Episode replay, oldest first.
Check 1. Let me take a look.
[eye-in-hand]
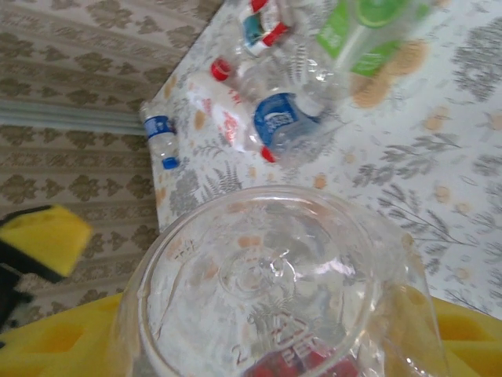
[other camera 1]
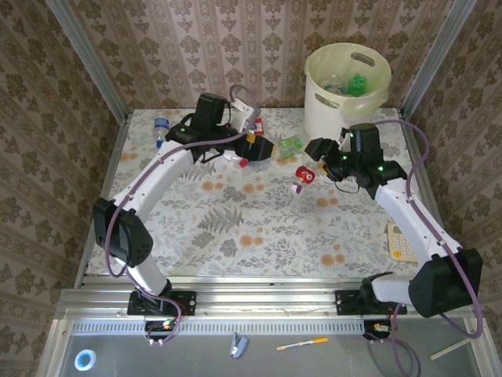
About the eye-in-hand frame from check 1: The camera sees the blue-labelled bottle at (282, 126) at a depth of 13 inches.
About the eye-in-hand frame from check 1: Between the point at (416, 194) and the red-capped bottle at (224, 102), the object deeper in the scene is the red-capped bottle at (224, 102).
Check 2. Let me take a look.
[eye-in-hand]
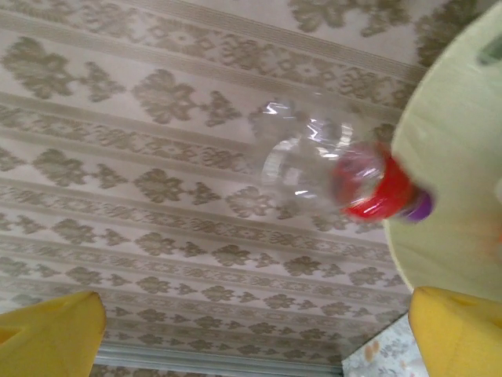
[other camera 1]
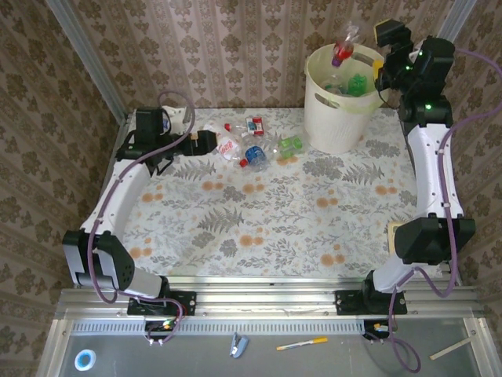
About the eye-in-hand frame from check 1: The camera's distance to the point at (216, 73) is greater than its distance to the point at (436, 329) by 16 inches.
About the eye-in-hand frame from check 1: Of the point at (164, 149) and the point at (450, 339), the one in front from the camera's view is the point at (450, 339).
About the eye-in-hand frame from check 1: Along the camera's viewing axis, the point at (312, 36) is 15 inches out.
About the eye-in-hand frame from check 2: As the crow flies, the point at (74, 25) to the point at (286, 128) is 10 inches.
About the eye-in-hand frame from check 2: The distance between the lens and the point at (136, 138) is 15 inches.
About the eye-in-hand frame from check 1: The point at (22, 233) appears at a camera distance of 8 inches.
